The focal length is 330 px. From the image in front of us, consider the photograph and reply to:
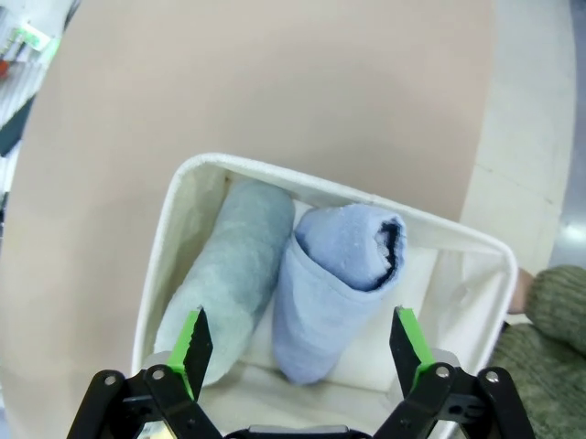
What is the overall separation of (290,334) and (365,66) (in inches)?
12.03

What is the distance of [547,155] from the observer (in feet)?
4.040

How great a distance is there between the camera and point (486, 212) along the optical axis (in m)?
1.241

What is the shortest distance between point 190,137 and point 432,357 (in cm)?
33.7

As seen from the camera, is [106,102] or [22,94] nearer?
[106,102]

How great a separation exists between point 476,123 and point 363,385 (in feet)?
1.160

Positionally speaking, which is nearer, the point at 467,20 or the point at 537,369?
the point at 537,369

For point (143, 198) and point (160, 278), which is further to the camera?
point (143, 198)

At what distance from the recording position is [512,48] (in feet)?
4.021

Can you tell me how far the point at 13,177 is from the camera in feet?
1.155

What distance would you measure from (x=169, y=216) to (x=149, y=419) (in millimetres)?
156

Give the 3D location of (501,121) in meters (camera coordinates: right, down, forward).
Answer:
(0.926, -0.476, 1.224)

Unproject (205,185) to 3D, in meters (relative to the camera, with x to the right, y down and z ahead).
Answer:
(-0.075, -0.036, 0.275)

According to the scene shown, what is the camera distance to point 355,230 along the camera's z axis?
0.182 metres

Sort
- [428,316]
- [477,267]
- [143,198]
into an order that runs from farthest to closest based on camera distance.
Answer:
1. [143,198]
2. [428,316]
3. [477,267]

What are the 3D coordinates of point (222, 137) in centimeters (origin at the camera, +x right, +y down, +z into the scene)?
(-8.0, -10.1, 35.5)

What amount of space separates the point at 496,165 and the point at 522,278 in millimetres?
1041

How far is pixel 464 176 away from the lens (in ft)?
1.181

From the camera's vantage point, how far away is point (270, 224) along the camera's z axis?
30.5cm

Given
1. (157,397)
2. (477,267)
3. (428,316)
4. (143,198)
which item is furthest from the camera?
(143,198)

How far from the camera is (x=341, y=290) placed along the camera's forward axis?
7.92 inches

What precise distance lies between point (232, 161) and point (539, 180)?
1574 millimetres

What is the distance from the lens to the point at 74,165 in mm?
354
